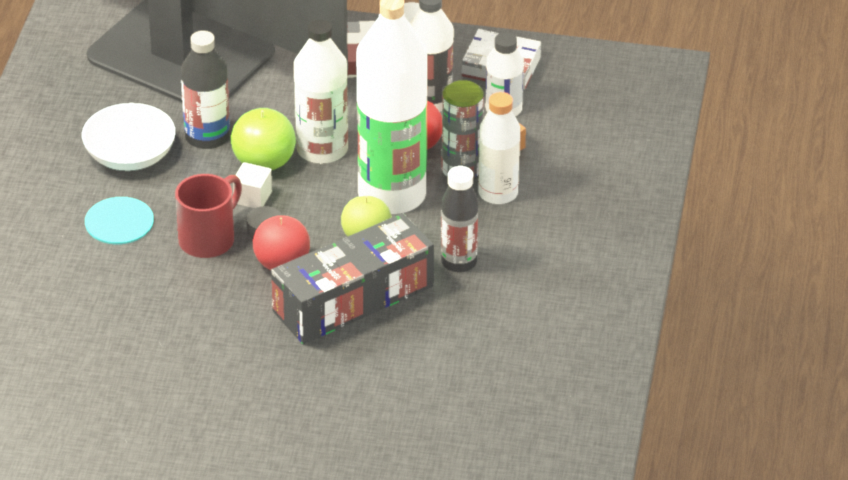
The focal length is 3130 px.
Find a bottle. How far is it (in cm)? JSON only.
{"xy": [321, 97], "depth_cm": 405.2}
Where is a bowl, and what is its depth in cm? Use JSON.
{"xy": [128, 136], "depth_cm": 415.9}
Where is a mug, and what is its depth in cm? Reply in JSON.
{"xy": [206, 214], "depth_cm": 393.8}
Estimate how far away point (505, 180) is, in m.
4.043
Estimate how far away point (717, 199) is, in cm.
536.9
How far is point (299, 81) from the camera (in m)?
4.051
